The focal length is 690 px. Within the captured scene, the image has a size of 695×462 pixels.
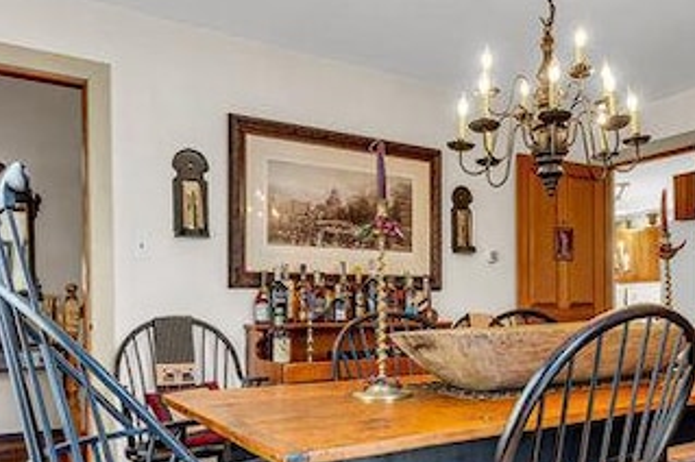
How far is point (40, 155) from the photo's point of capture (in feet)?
18.1

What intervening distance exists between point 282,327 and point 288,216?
2.18 ft

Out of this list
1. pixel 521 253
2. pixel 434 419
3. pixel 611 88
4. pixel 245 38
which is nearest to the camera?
pixel 434 419

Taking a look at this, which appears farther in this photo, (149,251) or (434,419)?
(149,251)

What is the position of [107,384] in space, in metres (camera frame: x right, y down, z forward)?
(-0.42, 0.28, 1.30)

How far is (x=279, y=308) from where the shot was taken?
12.2 feet

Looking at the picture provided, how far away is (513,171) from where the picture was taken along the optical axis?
4753 mm

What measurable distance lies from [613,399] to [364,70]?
11.0ft

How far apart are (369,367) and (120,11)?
2083 mm

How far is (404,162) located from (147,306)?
67.8 inches

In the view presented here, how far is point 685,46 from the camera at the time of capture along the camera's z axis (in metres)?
3.73

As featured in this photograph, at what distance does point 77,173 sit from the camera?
556 cm

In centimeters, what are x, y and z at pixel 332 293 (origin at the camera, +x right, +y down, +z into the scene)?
(-7, 36, 390)

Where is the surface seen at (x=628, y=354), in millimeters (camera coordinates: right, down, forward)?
(806, 351, 1851)

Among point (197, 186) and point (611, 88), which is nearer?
point (611, 88)

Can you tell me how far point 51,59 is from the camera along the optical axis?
349 cm

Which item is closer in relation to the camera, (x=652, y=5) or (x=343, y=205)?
(x=652, y=5)

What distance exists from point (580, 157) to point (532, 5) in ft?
6.88

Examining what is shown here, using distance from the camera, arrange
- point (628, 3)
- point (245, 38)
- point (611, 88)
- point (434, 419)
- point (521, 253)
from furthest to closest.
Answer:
point (521, 253) > point (245, 38) > point (628, 3) > point (611, 88) > point (434, 419)

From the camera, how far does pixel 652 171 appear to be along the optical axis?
6014 mm

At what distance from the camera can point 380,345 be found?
1.91 meters

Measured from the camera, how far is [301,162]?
3995 millimetres

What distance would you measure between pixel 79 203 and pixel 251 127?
7.40 ft
